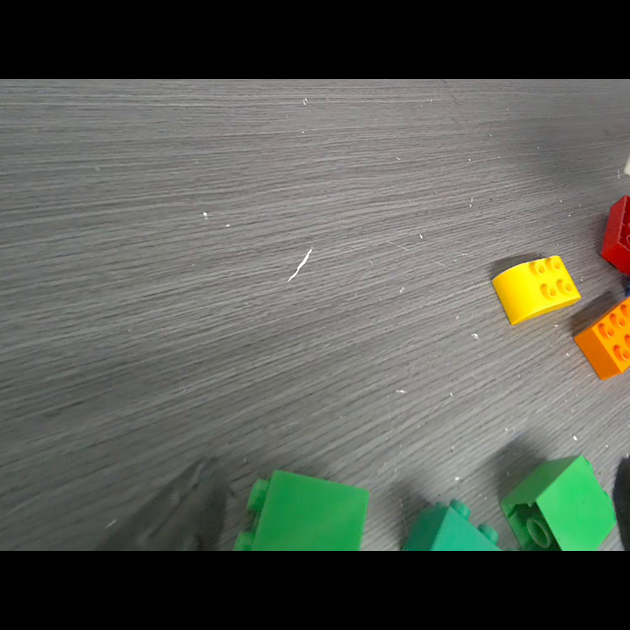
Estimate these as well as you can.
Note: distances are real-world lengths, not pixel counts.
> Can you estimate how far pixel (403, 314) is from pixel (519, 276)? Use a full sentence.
The vector from pixel (519, 276) to pixel (403, 314) has a length of 0.08 meters.
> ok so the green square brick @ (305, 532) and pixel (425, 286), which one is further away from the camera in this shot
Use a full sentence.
Looking at the green square brick @ (305, 532) and pixel (425, 286), the one further back is pixel (425, 286).
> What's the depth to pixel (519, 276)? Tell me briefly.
The range from the camera to pixel (519, 276) is 0.24 meters.
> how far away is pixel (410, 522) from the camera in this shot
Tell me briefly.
Along the camera's viewing axis, pixel (410, 522) is 0.20 meters out.
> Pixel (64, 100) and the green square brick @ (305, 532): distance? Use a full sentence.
The actual distance between pixel (64, 100) and the green square brick @ (305, 532) is close to 0.24 meters.
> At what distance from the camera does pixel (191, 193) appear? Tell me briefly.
The z-distance from the camera to pixel (191, 193) is 0.24 meters.
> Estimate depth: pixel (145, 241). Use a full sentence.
From the viewpoint of this photo, pixel (145, 241) is 0.23 meters away.
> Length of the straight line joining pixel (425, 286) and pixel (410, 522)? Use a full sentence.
Measured in 3D, the distance from pixel (425, 286) to pixel (410, 522) is 0.12 meters.
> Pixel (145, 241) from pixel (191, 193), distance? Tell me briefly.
From pixel (145, 241) to pixel (191, 193) it is 0.04 meters.
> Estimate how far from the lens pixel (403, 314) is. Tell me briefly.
From the lens, pixel (403, 314) is about 0.24 meters away.
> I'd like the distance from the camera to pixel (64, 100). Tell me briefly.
Looking through the camera, pixel (64, 100) is about 0.25 meters away.
